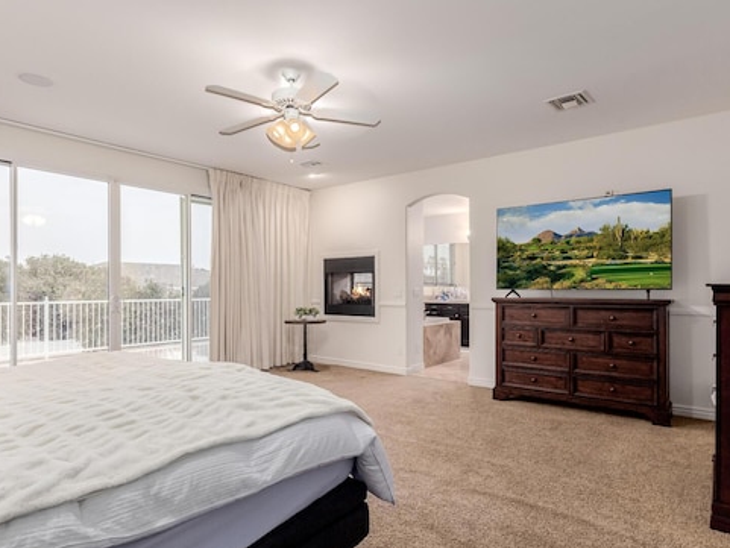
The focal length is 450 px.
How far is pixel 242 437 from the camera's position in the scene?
1253 millimetres

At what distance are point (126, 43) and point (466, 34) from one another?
2.05 m

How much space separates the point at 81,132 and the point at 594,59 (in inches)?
174

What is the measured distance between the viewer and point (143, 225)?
5.05 metres

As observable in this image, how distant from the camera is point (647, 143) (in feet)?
14.2

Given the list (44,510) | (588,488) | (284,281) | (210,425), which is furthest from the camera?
(284,281)

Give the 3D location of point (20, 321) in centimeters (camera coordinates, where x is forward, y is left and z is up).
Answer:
(433, 349, -48)

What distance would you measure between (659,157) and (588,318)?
64.3 inches

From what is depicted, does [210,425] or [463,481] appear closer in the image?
[210,425]

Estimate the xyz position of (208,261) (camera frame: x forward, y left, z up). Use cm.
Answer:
(555, 199, 15)

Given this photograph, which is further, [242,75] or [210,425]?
[242,75]

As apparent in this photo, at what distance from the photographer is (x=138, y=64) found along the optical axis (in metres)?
2.94

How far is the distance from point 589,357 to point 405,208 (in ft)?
9.28

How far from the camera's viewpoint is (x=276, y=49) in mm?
2782

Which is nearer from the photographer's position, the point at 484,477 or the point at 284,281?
the point at 484,477

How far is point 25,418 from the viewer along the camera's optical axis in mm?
1372

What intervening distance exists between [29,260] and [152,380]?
3.27 metres

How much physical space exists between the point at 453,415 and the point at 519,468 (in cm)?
119

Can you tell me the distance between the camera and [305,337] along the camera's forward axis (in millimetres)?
6141

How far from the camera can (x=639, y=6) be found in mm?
2472

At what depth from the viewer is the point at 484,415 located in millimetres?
3972

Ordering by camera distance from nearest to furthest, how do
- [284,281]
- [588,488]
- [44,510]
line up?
[44,510]
[588,488]
[284,281]

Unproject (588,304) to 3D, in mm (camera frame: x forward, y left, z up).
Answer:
(4094, -1994, -280)
